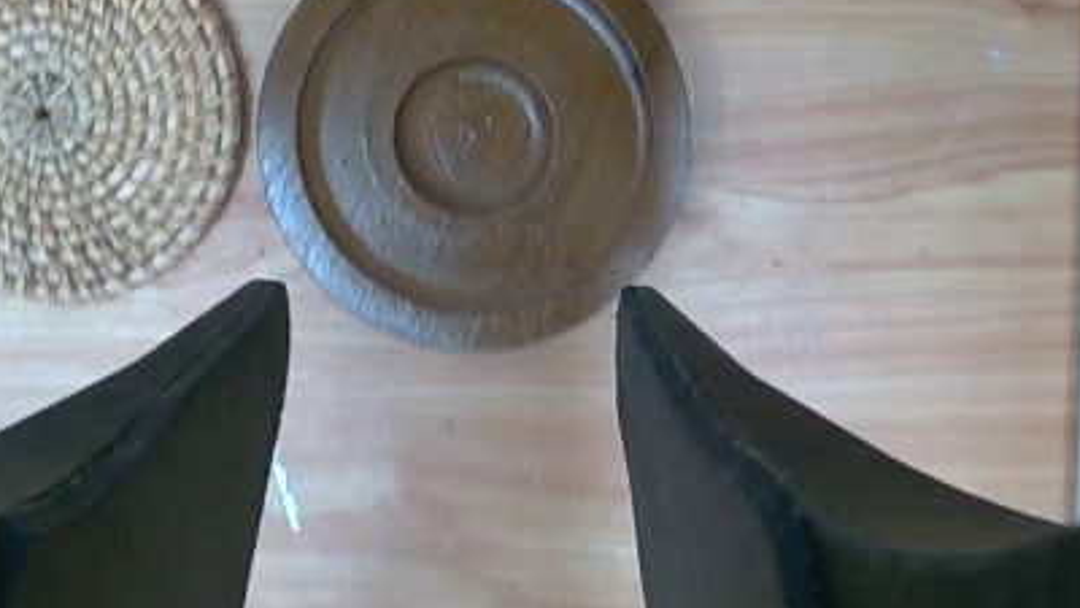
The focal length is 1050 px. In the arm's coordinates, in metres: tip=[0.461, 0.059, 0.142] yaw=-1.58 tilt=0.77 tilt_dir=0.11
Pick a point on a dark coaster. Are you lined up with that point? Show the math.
Dark coaster: pixel (476, 125)
Going straight down, the gripper lands at: (520, 205)
Offset right in the picture ≈ -0.011 m
Offset up in the picture ≈ 0.020 m
Picture right, in the arm's axes = (cos(yaw), sin(yaw)) = (cos(-1.58), sin(-1.58)) = (-0.009, -1.000)
Picture up, in the arm's axes = (-sin(yaw), cos(yaw)) = (1.000, -0.009)
Move = offset right × picture right + offset up × picture up = -0.011 × (-0.009, -1.000) + 0.020 × (1.000, -0.009) = (0.020, 0.011) m
New position = tip + move = (0.461, 0.059) + (0.020, 0.011) = (0.481, 0.070) m
Length of the move = √(0.020² + 0.011²) = 0.023 m
Lined up (within 0.02 m)? 0.023 ≥ 0.02, so no
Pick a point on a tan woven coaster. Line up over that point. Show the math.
Tan woven coaster: pixel (55, 60)
Going straight down, the gripper lands at: (520, 205)
Offset right in the picture ≈ -0.124 m
Offset up in the picture ≈ 0.036 m
Picture right, in the arm's axes = (cos(yaw), sin(yaw)) = (cos(-1.58), sin(-1.58)) = (-0.009, -1.000)
Picture up, in the arm's axes = (-sin(yaw), cos(yaw)) = (1.000, -0.009)
Move = offset right × picture right + offset up × picture up = -0.124 × (-0.009, -1.000) + 0.036 × (1.000, -0.009) = (0.037, 0.124) m
New position = tip + move = (0.461, 0.059) + (0.037, 0.124) = (0.498, 0.183) m
Length of the move = √(0.037² + 0.124²) = 0.129 m
Lined up before moving (within 0.02 m)? 0.129 ≥ 0.02, so no
